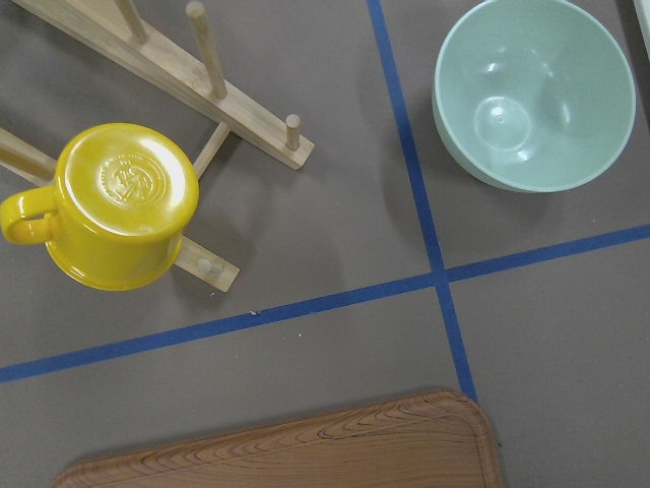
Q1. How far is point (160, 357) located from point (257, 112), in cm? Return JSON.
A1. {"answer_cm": 17.9}

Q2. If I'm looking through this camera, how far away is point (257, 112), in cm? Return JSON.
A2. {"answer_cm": 31.5}

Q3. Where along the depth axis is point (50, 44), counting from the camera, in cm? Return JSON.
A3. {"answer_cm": 33.7}

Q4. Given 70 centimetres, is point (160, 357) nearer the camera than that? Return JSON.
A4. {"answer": true}

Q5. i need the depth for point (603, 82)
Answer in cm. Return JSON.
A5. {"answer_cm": 31.2}

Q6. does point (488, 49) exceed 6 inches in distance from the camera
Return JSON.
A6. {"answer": true}

